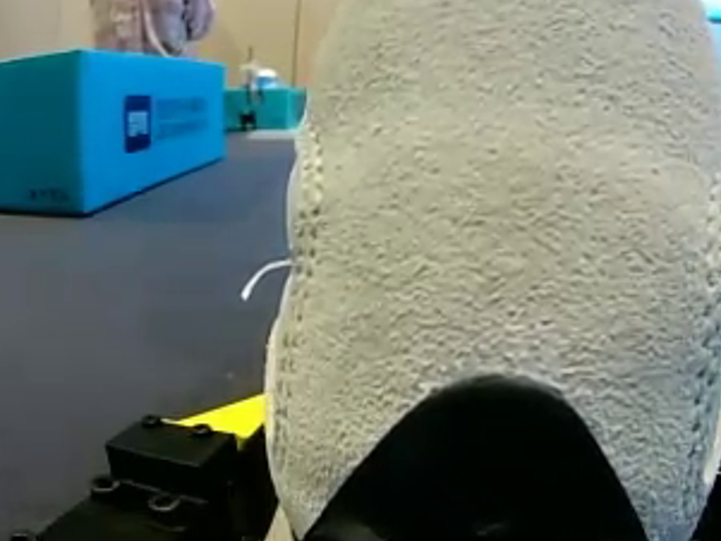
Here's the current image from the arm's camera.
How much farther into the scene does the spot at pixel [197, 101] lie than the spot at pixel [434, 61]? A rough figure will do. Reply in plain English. Relative to the camera, the spot at pixel [197, 101] is deeper than the spot at pixel [434, 61] by 0.56 m.
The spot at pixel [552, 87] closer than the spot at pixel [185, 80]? Yep.
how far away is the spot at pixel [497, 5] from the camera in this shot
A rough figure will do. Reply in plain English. In this image, the depth of the spot at pixel [497, 5] is roughly 0.06 m.
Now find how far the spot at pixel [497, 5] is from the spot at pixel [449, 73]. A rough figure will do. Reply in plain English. The spot at pixel [449, 73] and the spot at pixel [497, 5] sit about 0.01 m from each other.
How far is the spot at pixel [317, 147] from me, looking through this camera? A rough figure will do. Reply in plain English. The estimated depth of the spot at pixel [317, 147] from the camera is 0.06 m.
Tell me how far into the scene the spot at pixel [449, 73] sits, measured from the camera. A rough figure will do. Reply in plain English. From where the picture was taken, the spot at pixel [449, 73] is about 0.06 m away.
